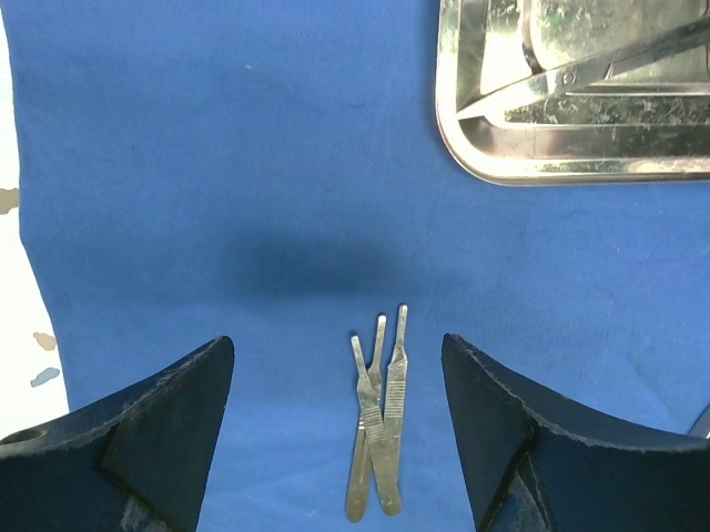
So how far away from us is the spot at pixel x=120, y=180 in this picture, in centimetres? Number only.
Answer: 16.8
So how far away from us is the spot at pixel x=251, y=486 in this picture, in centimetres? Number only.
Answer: 23.3
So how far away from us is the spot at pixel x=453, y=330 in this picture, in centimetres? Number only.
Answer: 20.6
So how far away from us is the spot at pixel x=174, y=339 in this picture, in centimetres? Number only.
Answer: 19.5
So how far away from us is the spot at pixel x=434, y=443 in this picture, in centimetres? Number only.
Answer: 23.3
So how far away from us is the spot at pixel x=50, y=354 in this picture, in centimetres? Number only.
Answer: 19.9
